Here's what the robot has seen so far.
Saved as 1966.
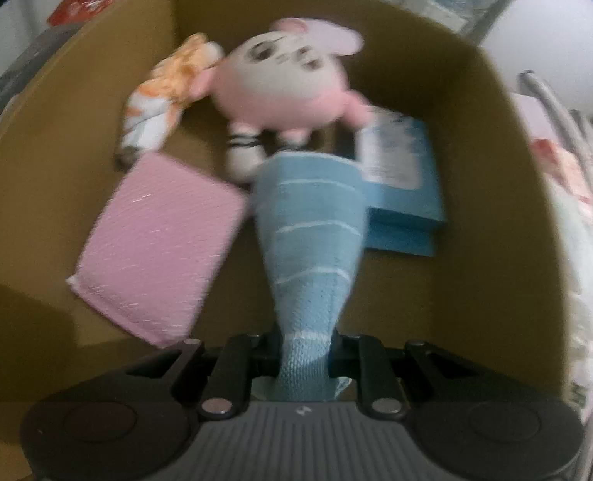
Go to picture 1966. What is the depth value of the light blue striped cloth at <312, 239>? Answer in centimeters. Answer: The depth is 12.7cm.
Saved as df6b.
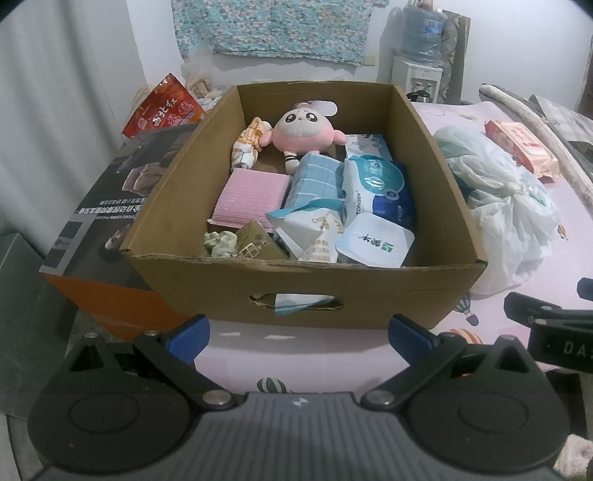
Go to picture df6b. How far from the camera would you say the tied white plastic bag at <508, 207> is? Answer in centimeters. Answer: Its depth is about 24.8cm.
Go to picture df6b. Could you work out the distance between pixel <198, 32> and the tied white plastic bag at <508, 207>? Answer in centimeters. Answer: Roughly 193.1cm.
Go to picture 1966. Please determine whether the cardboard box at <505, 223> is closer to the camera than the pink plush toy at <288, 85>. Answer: Yes
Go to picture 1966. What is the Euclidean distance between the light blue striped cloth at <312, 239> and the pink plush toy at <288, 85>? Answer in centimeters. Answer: About 11.1cm, straight-line.
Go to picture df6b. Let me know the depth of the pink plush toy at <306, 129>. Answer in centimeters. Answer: The camera is 39.4cm from the pink plush toy at <306, 129>.
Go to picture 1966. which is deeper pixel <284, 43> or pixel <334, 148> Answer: My answer is pixel <334, 148>.
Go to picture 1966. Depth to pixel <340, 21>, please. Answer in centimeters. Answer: Pixel <340, 21> sits about 19.3cm away.
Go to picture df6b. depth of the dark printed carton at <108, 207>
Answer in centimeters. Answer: 49.6cm, roughly.
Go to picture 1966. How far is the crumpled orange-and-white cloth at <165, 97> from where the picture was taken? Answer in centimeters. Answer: Depth: 17.6cm.
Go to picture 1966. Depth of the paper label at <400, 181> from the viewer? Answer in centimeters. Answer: It's about 20.6cm away.
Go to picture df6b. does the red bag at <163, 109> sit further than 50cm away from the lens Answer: Yes
